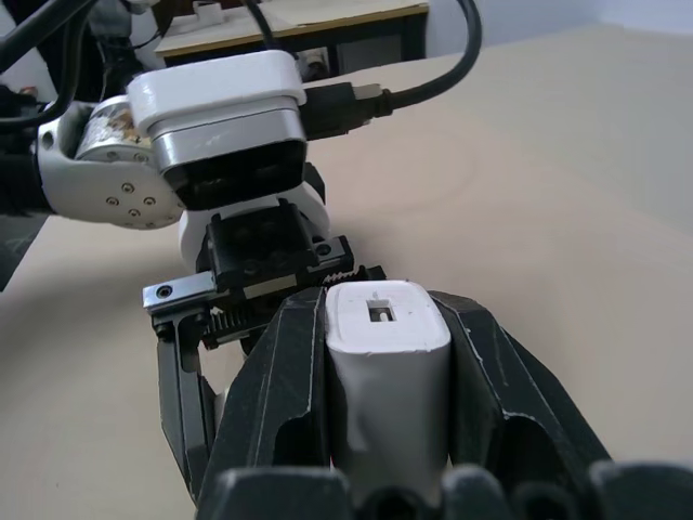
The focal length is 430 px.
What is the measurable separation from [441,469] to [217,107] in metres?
0.095

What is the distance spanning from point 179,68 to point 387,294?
80 millimetres

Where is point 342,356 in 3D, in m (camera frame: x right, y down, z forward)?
(0.000, 0.016, 0.069)

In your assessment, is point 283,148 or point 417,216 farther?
point 417,216

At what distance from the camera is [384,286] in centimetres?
8.9

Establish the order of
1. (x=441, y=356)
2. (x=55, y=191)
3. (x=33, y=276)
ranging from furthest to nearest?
(x=33, y=276) > (x=55, y=191) > (x=441, y=356)

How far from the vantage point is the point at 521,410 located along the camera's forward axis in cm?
6.0

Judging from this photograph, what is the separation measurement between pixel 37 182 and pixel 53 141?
2.1cm

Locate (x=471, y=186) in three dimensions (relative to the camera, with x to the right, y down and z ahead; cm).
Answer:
(9.3, -5.2, 30.4)

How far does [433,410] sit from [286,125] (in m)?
0.078

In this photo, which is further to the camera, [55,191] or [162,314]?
[55,191]

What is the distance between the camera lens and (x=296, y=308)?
81 mm

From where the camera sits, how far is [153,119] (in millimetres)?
103

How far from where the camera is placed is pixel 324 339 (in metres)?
0.073

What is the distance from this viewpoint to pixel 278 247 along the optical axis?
0.491ft

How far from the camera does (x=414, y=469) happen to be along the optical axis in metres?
0.074

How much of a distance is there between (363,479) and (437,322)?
0.031 m

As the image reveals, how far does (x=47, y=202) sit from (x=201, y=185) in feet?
0.433

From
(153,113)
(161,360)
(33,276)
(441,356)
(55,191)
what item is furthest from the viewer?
(33,276)

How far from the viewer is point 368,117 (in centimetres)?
14.3

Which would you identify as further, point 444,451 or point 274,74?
point 274,74

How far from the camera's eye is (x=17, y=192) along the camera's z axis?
200mm

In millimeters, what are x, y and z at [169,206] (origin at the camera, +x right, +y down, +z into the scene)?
(-89, -28, 220)
